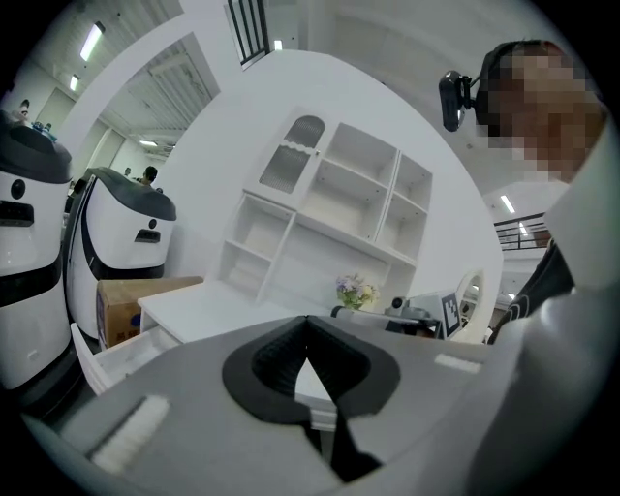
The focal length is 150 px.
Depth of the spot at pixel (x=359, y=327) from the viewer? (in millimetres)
86 millimetres
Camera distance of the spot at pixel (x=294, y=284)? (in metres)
0.894 metres
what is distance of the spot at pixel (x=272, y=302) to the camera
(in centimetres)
82.6 centimetres
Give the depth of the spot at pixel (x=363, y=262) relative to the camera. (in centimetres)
91.9 centimetres
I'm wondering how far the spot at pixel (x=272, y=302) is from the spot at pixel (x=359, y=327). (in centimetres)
83.1 centimetres
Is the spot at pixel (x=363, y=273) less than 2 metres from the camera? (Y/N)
Y
